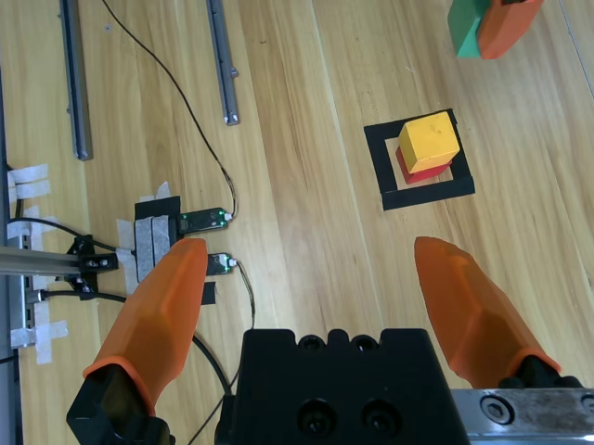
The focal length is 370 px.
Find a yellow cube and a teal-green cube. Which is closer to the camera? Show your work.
Yellow cube: at (430, 146), depth ≈ 33.1 cm
Teal-green cube: at (467, 13), depth ≈ 24.5 cm
Depths: 24.5 < 33.1
Answer: teal-green cube
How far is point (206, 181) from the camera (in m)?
0.429
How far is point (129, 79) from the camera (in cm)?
45.8
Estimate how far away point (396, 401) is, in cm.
6.7
